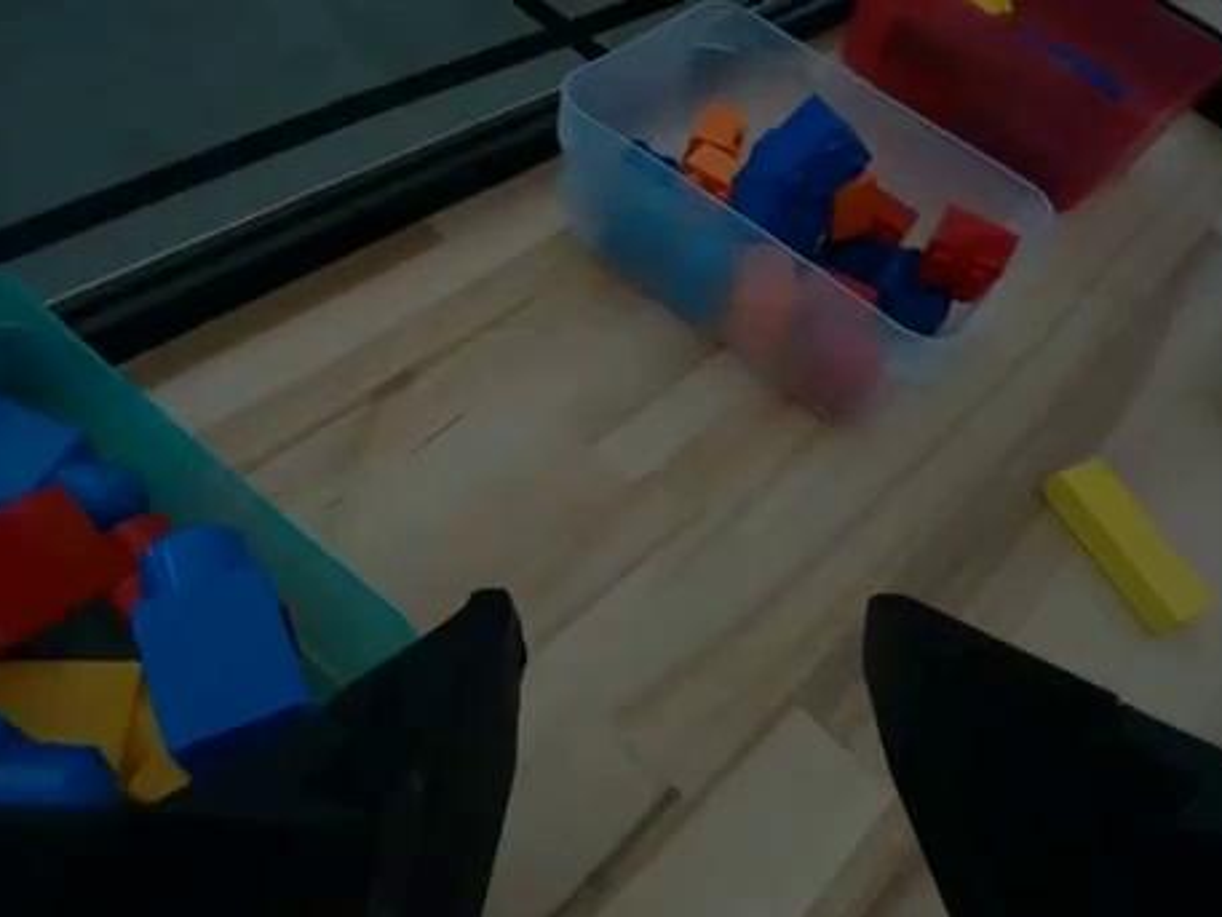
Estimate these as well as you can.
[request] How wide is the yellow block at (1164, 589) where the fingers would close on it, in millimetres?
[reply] 28 mm
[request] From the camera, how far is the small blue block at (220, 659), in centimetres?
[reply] 19.7 cm
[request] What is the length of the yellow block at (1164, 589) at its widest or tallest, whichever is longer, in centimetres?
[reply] 7.1 cm
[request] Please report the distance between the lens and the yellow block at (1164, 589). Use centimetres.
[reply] 33.1 cm
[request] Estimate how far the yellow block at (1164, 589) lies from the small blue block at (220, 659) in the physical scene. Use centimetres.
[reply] 32.8 cm
